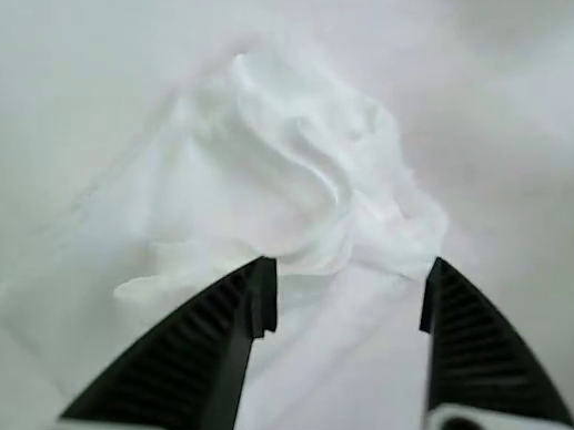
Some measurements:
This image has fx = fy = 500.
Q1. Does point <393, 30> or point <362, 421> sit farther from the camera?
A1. Point <362, 421>.

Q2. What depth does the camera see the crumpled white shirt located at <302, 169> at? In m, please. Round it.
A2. Approximately 0.21 metres.

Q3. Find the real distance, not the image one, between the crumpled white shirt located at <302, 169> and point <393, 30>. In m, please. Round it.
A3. Approximately 0.06 metres.

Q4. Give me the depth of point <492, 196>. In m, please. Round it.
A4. Approximately 0.20 metres.

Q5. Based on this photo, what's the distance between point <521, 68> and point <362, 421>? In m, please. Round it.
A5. Approximately 0.17 metres.

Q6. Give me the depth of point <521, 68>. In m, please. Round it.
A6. Approximately 0.19 metres.

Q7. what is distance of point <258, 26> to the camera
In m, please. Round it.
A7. Approximately 0.19 metres.

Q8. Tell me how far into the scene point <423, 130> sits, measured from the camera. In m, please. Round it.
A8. Approximately 0.20 metres.

